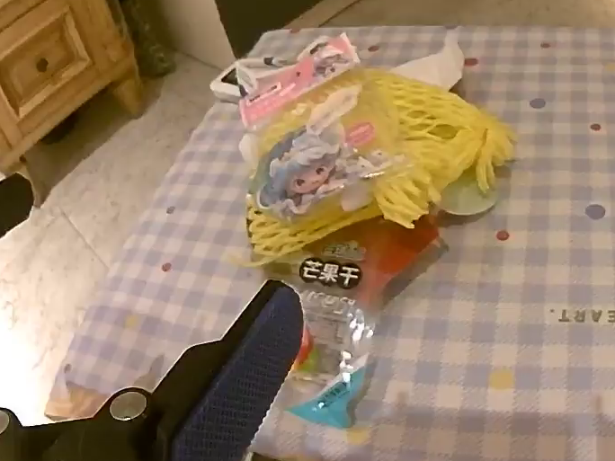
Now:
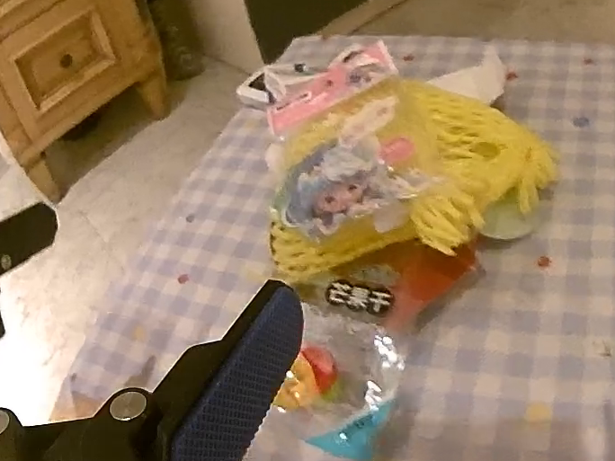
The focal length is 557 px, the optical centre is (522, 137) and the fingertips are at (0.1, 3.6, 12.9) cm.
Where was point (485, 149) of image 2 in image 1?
[444, 131]
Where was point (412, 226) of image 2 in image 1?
[376, 203]
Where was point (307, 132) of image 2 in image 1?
[278, 122]
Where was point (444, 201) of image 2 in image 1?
[405, 179]
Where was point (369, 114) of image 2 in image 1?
[334, 102]
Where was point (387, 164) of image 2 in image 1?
[351, 147]
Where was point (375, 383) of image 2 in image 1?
[348, 352]
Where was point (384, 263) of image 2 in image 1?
[352, 240]
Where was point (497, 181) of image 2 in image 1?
[455, 160]
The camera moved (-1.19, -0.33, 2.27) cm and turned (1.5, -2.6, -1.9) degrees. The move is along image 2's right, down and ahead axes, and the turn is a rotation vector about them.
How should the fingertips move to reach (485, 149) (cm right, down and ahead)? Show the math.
In image 1: (444, 131)
Lens distortion: too large to triangulate
Depth by eye ≈ 35.3 cm
Right of the camera = (x - centre x) · depth / focal length = (485 - 522) · 35.3 / 557 = -2.3 cm
Down from the camera = (y - centre y) · depth / focal length = (149 - 137) · 35.3 / 557 = 0.8 cm
From the fingertips = (right, down, depth) - fingertips = (-2.3, 0.8, 35.3) - (0.1, 3.6, 12.9) = (-2.4, -2.8, 22.4) cm
Would the fingertips close on that exact spot? no
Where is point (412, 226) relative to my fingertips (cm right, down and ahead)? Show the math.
In image 1: (376, 203)
Lens distortion: small
Corrected for the turn = (376, 203) rotated by (-1.5, 2.6, 1.9) degrees = (400, 213)
Shift in y = 213 - 226 = -13 px
Pixels from centre = 213 - 137 = 76 px
Depth = (focal length · move down - pixels from centre · move ahead) / shift = (557 · (-0.33) - 76 · 2.27) / (-13) = (-183.81 - 172.52) / (-13) = -356.33 / (-13) = 27.4 cm
Right of the camera ≈ -5.6 cm
Down from the camera ≈ 4.5 cm
From the fingertips = (right, down, depth) - fingertips = (-5.6, 4.5, 27.4) - (0.1, 3.6, 12.9) = (-5.7, 0.9, 14.5) cm
Would the fingertips close on that exact spot? no
